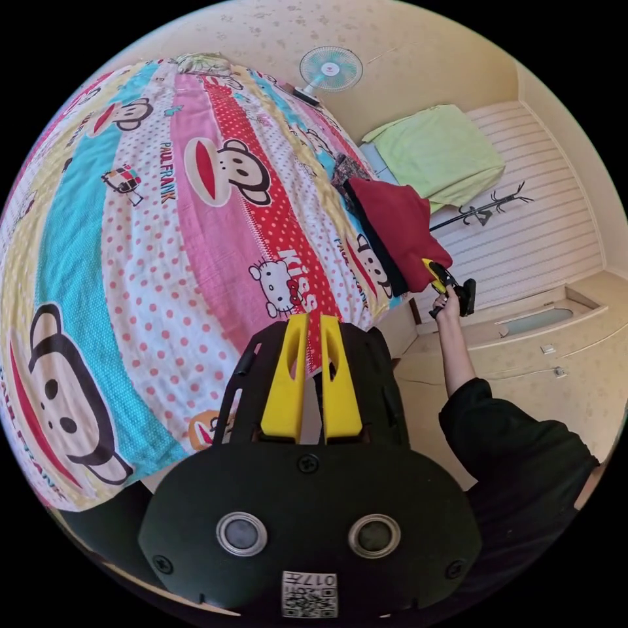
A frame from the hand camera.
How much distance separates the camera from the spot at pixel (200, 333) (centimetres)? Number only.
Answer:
17.4
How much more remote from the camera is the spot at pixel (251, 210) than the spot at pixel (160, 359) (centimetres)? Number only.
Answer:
12.7
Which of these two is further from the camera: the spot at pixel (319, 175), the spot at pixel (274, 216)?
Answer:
spot at pixel (319, 175)
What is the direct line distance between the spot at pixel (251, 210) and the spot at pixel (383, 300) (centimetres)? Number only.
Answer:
39.2
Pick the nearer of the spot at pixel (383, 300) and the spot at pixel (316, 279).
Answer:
spot at pixel (316, 279)
